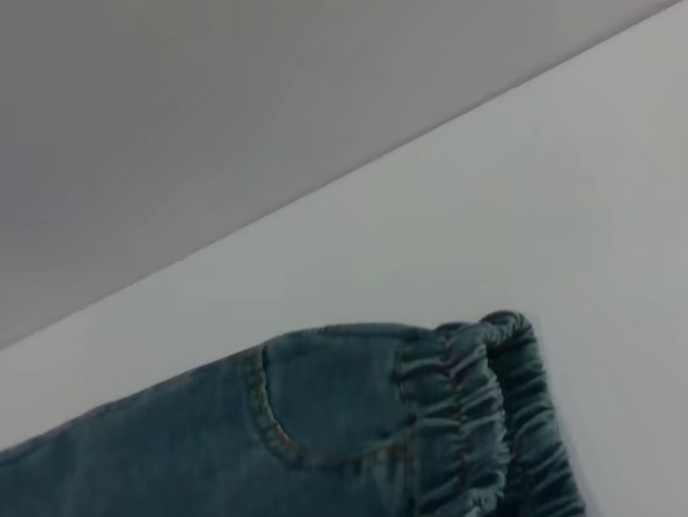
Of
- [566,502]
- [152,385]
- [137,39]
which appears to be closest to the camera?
[566,502]

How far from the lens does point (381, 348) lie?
38.5cm

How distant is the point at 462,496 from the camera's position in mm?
325

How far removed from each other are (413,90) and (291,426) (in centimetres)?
16.8

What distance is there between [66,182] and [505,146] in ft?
0.693

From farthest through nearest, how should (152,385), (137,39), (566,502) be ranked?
(152,385) > (137,39) > (566,502)

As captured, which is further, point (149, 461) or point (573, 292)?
point (149, 461)

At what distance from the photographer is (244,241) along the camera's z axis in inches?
19.85

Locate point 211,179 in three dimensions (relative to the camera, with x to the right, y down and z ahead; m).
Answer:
(-0.066, -0.040, 0.476)

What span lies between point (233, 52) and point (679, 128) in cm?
19.3

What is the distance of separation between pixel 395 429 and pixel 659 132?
0.165 metres

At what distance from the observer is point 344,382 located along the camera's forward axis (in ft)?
1.286

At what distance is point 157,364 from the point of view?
1.602 feet

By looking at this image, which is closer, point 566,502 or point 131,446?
point 566,502

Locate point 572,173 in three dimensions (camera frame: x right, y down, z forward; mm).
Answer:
(99, -37, 403)

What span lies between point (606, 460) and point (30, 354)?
35.8cm

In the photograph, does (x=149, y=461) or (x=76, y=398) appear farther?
(x=76, y=398)

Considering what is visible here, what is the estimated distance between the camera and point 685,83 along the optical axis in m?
0.396

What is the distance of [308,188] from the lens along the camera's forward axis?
1.615ft

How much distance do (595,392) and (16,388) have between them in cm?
34.5

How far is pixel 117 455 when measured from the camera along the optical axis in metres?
0.452

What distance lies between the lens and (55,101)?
0.425 meters

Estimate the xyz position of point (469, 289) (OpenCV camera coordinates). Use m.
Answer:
(0.054, 0.013, 0.399)
